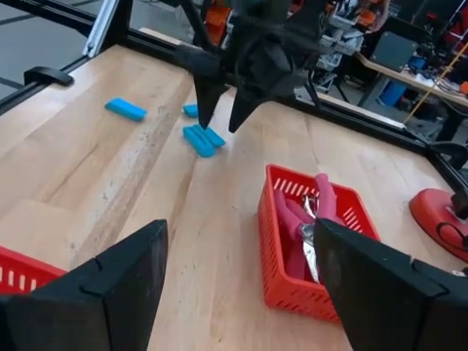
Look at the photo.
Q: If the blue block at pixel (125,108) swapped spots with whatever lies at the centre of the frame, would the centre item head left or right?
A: left
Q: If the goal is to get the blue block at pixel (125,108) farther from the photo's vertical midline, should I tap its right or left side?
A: right
